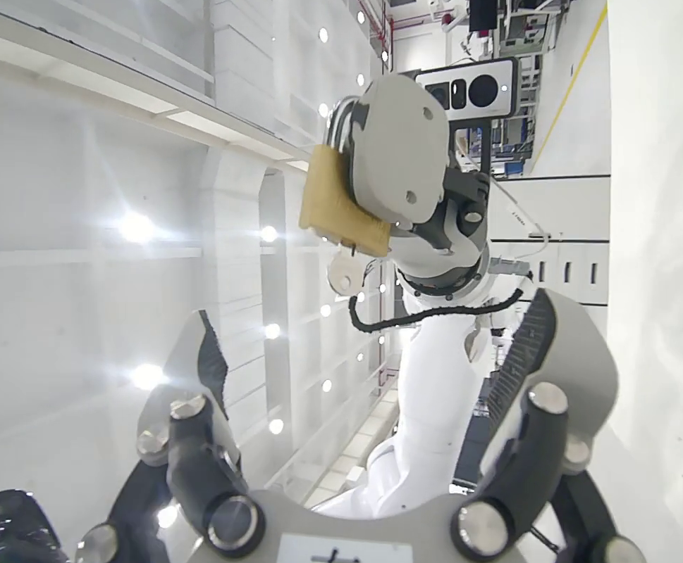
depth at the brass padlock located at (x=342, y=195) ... 0.13 m
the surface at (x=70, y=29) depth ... 3.18 m
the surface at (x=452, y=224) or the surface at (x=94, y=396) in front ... the surface at (x=452, y=224)
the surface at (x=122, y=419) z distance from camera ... 4.00 m
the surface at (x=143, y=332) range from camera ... 4.09 m
